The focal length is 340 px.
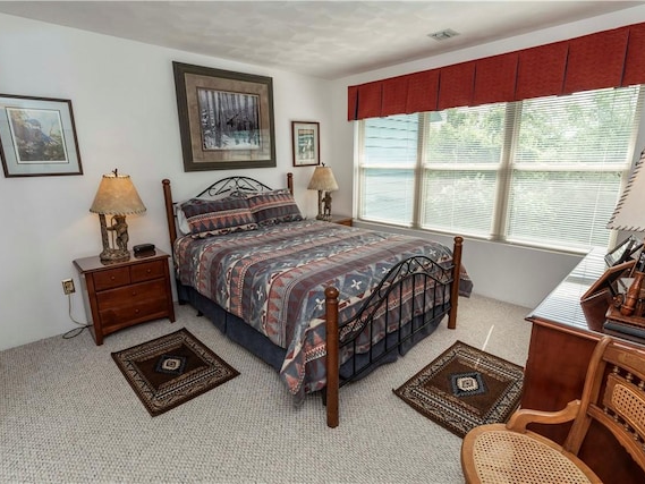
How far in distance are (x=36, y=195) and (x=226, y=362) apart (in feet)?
6.35

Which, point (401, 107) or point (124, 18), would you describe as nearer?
point (124, 18)

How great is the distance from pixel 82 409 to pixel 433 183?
361cm

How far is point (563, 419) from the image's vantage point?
3.92 feet

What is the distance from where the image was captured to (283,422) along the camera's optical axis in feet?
6.26

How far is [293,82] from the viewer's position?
13.5 ft

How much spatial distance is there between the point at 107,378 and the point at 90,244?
122 centimetres

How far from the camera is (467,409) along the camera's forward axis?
2010mm

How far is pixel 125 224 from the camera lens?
109 inches

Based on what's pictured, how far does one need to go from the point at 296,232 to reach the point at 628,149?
107 inches

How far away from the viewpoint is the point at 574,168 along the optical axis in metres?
2.92

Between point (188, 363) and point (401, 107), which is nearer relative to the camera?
point (188, 363)

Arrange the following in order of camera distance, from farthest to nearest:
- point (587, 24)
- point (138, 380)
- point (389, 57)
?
point (389, 57)
point (587, 24)
point (138, 380)

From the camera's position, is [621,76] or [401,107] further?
[401,107]

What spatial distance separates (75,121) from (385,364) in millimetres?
3013

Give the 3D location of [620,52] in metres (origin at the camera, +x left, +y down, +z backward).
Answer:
(-2.10, -1.33, -2.47)

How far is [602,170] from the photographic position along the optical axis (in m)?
2.80

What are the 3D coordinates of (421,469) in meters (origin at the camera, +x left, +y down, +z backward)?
(-0.46, 1.07, -1.63)

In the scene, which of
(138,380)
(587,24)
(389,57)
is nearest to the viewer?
(138,380)

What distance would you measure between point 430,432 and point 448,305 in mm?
1220

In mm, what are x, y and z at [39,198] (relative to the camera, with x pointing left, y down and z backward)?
(2186, -333, -2595)

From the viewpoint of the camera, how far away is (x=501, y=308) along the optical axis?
3269mm

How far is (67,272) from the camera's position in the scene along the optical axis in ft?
9.21
